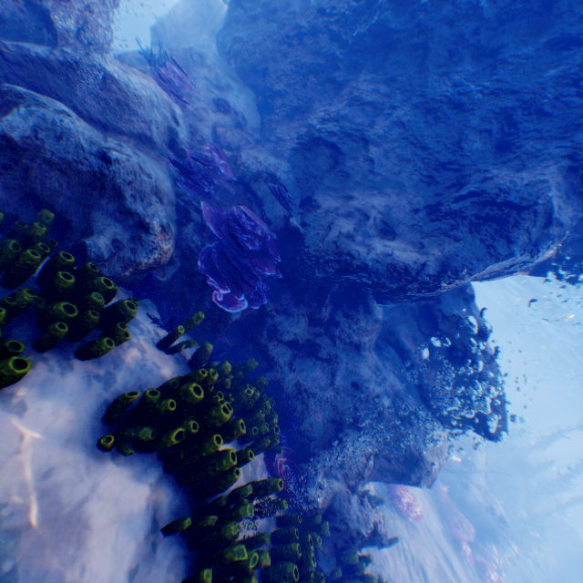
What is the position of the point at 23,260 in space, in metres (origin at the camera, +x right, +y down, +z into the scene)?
(-2.41, -0.27, 2.62)

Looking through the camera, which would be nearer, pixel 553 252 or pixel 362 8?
pixel 553 252

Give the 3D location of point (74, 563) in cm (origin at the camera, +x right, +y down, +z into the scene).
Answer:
(-156, 195, 209)

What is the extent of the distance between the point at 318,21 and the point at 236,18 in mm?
3066

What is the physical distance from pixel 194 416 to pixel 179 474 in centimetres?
62

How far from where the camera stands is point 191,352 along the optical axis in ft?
15.5

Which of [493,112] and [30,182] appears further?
[493,112]

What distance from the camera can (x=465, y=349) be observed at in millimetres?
6340

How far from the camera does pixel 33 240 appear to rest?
9.53 feet

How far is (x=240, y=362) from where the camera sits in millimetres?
6297

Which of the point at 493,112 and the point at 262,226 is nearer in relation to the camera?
the point at 262,226

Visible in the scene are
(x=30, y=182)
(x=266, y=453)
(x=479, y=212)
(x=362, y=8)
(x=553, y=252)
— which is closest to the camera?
(x=30, y=182)

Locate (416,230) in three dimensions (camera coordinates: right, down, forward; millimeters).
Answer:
(2563, -1258, 5965)

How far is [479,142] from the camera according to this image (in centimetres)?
595

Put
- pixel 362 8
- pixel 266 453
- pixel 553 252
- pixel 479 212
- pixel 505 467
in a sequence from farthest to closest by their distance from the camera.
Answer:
pixel 505 467 > pixel 362 8 > pixel 553 252 > pixel 479 212 > pixel 266 453

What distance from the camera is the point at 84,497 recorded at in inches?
91.7

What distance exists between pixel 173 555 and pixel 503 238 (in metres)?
6.48

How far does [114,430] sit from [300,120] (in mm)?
7906

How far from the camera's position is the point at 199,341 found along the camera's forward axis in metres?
5.72

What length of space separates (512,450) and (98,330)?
1225 inches

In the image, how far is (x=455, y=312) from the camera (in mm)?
6340

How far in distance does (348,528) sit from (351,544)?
321 millimetres

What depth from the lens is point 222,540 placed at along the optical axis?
106 inches
